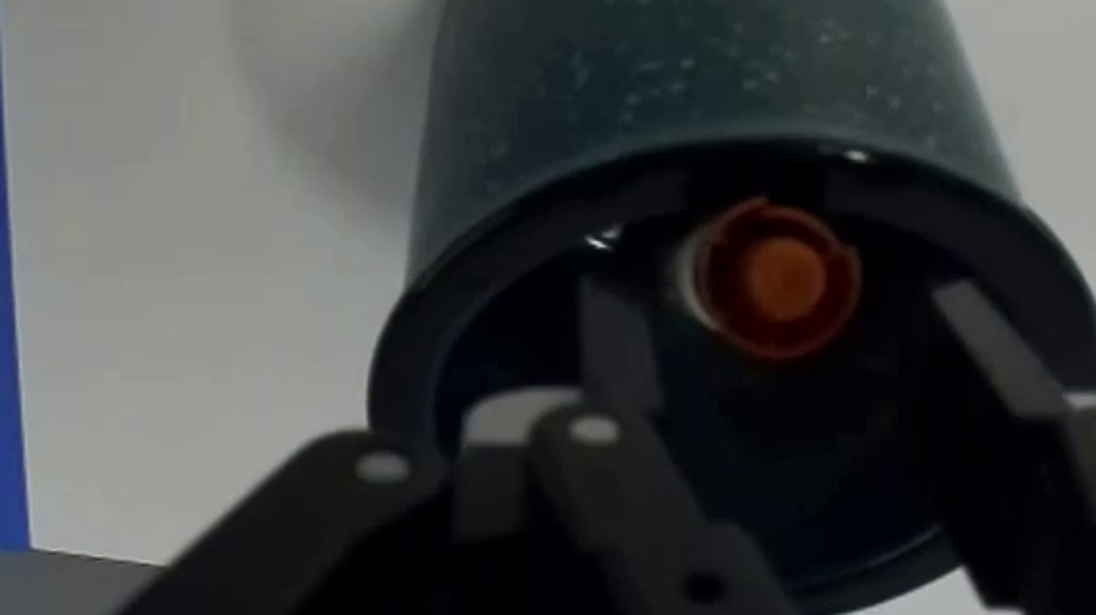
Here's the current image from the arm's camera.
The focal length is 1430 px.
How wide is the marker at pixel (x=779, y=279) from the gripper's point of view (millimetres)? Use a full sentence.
The true width of the marker at pixel (x=779, y=279) is 20 millimetres.
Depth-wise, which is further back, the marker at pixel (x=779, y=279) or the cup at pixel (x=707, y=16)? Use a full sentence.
Checking the marker at pixel (x=779, y=279) against the cup at pixel (x=707, y=16), the farther from the camera turns out to be the cup.
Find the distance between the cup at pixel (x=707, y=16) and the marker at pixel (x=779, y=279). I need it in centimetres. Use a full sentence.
The distance from the cup at pixel (x=707, y=16) to the marker at pixel (x=779, y=279) is 4.9 centimetres.
